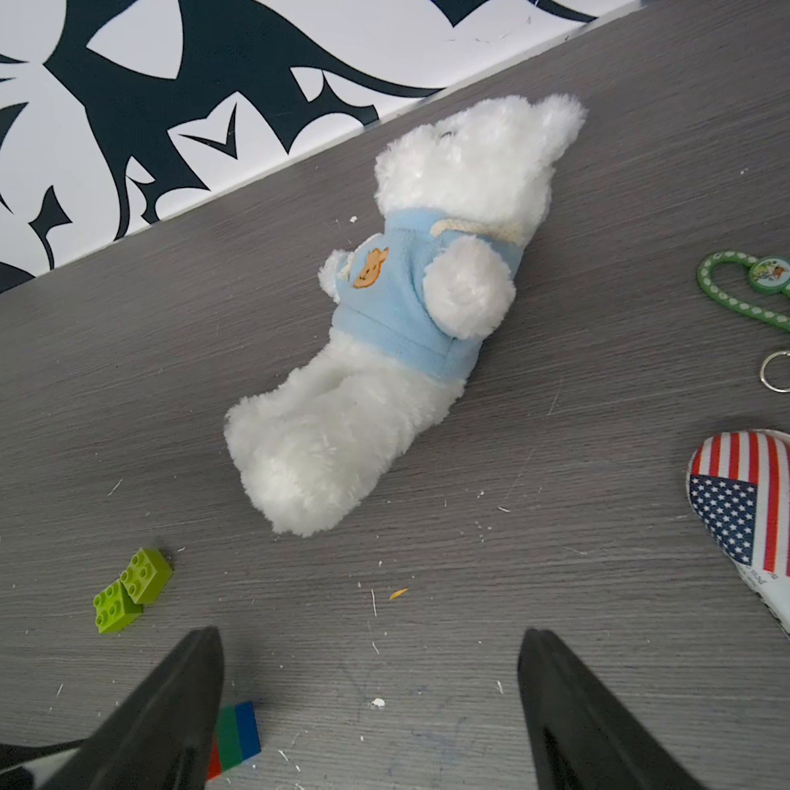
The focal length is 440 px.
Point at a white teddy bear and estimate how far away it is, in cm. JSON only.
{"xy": [324, 467], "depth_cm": 22.0}
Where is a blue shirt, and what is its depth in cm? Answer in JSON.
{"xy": [382, 314], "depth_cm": 28.1}
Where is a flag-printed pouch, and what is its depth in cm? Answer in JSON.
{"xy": [772, 503], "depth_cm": 21.9}
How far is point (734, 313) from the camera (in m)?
0.28
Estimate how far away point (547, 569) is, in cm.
27.7
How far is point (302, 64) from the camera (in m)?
0.47
